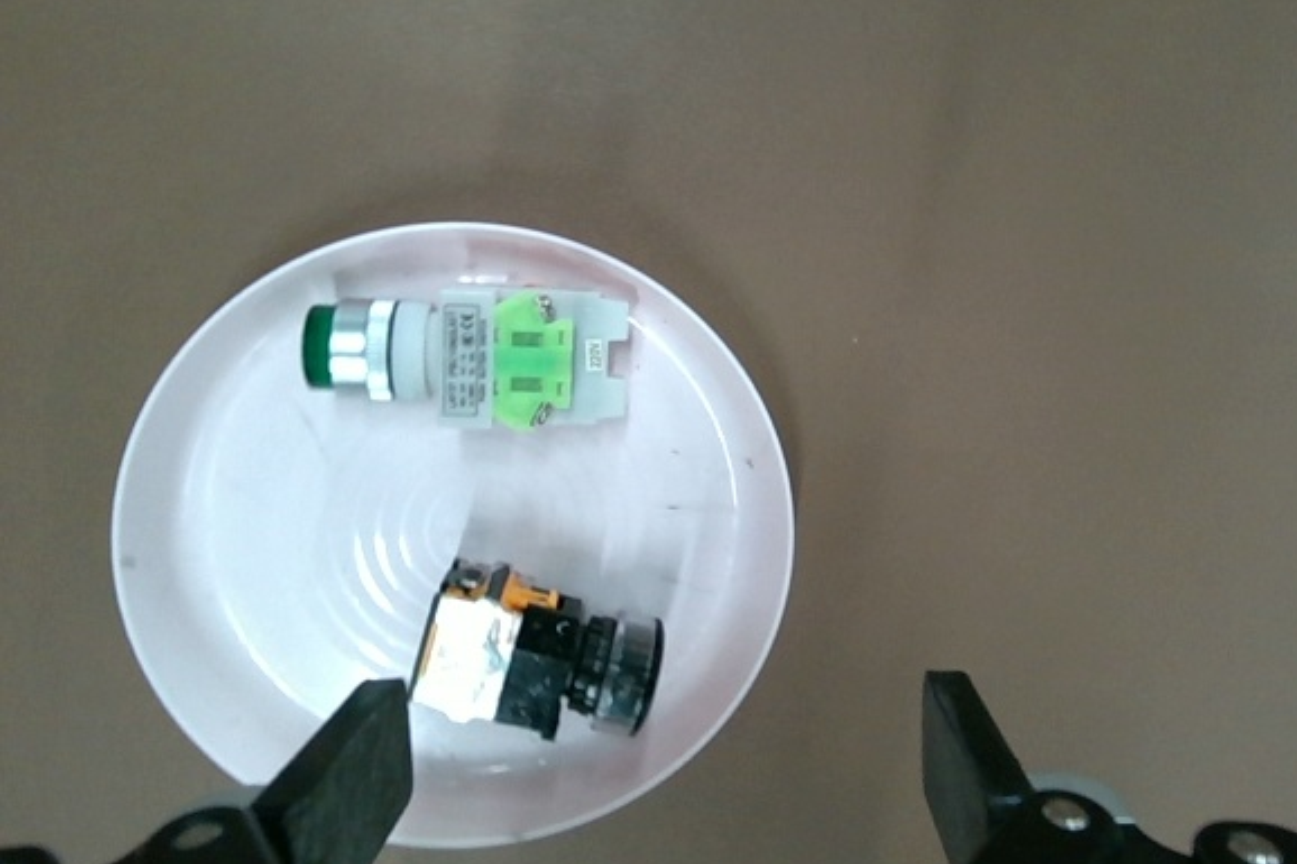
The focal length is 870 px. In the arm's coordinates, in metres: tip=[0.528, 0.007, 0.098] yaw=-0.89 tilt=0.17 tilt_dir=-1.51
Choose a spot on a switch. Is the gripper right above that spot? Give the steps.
Switch: pixel (539, 663)
Going straight down, the gripper lands at: (643, 507)
Gap right in the image: about -0.031 m
Gap up in the image: about -0.034 m
Image right, in the arm's axes = (cos(yaw), sin(yaw)) = (cos(-0.89), sin(-0.89)) = (0.629, -0.777)
Image up, in the arm's axes = (-sin(yaw), cos(yaw)) = (0.777, 0.629)
Move = gap right * image right + gap up * image up = -0.031 * (0.629, -0.777) + (-0.034) * (0.777, 0.629) = (-0.046, 0.003) m
Goal = tip + move = (0.528, 0.007) + (-0.046, 0.003) = (0.482, 0.010) m
Distance to move = sqrt((-0.046)^2 + 0.003^2) = 0.046 m
Lined up (within 0.02 m)? 0.046 >= 0.02, so no
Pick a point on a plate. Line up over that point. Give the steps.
Plate: pixel (250, 537)
Going straight down, the gripper lands at: (643, 507)
Gap right in the image: about -0.114 m
Gap up in the image: about -0.001 m
Image right, in the arm's axes = (cos(yaw), sin(yaw)) = (cos(-0.89), sin(-0.89)) = (0.629, -0.777)
Image up, in the arm's axes = (-sin(yaw), cos(yaw)) = (0.777, 0.629)
Move = gap right * image right + gap up * image up = -0.114 * (0.629, -0.777) + (-0.001) * (0.777, 0.629) = (-0.072, 0.088) m
Goal = tip + move = (0.528, 0.007) + (-0.072, 0.088) = (0.456, 0.095) m
Distance to move = sqrt((-0.072)^2 + 0.088^2) = 0.114 m
Lined up before moving (within 0.02 m)? 0.114 >= 0.02, so no
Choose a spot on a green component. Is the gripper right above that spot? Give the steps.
Green component: pixel (483, 360)
Going straight down, the gripper lands at: (643, 507)
Gap right in the image: about -0.040 m
Gap up in the image: about 0.053 m
Image right, in the arm's axes = (cos(yaw), sin(yaw)) = (cos(-0.89), sin(-0.89)) = (0.629, -0.777)
Image up, in the arm's axes = (-sin(yaw), cos(yaw)) = (0.777, 0.629)
Move = gap right * image right + gap up * image up = -0.040 * (0.629, -0.777) + 0.053 * (0.777, 0.629) = (0.016, 0.064) m
Goal = tip + move = (0.528, 0.007) + (0.016, 0.064) = (0.544, 0.071) m
Distance to move = sqrt(0.016^2 + 0.064^2) = 0.066 m
Lined up (within 0.02 m)? 0.066 >= 0.02, so no
